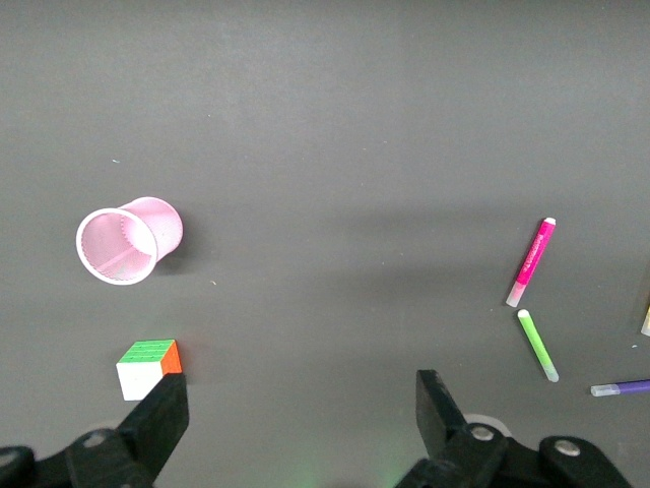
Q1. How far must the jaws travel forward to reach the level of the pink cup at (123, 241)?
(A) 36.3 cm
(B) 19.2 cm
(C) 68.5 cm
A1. (A) 36.3 cm

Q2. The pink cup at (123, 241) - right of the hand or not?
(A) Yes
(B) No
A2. (B) No

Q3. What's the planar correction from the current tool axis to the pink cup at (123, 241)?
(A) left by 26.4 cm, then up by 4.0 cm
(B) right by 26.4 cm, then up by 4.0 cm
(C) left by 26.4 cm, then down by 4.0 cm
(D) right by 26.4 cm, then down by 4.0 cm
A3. (A) left by 26.4 cm, then up by 4.0 cm

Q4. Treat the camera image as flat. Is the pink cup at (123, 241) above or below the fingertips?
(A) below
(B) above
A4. (B) above

